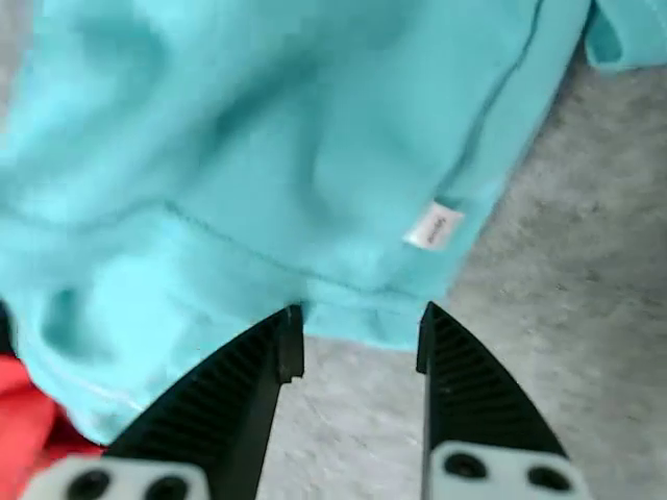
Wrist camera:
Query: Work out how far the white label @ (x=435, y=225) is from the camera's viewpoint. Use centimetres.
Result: approximately 13.8 cm
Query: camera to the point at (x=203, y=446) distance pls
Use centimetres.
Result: approximately 8.3 cm
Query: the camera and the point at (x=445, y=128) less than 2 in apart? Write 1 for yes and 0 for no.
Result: 0
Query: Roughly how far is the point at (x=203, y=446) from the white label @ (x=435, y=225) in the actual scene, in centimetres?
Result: approximately 8.7 cm
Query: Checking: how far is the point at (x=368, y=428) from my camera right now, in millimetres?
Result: approximately 195 mm
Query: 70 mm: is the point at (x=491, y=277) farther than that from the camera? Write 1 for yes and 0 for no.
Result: 1
